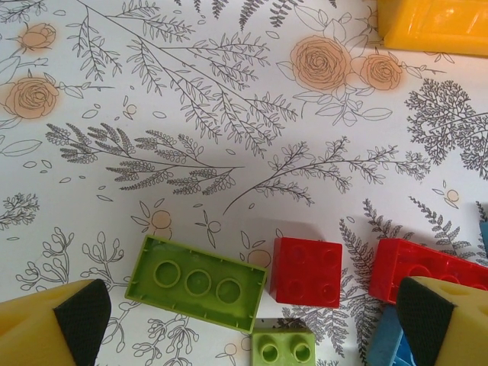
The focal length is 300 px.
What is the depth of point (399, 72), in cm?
19.5
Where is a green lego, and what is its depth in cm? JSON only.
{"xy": [197, 281], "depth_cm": 14.8}
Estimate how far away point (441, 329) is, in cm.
7.3
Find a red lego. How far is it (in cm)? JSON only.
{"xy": [306, 271], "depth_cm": 14.3}
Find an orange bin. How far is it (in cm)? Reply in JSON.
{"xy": [435, 26], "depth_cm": 16.8}
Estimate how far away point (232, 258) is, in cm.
16.3
